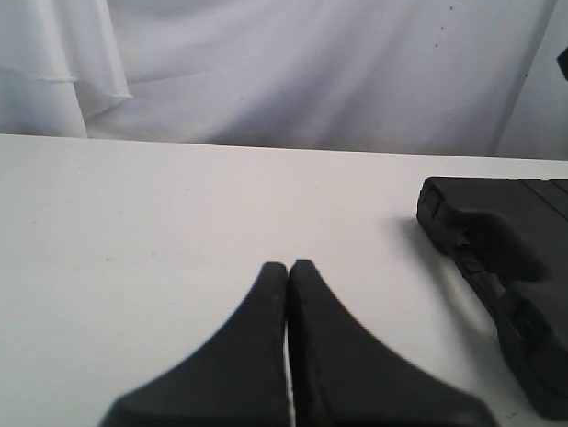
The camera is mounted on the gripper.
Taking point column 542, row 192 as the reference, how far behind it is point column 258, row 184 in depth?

10.2 centimetres

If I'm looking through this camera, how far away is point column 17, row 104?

77.9 centimetres

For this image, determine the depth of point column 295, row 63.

81.7 centimetres

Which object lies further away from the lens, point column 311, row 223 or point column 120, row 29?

point column 120, row 29

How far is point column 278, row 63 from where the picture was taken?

82.1 centimetres

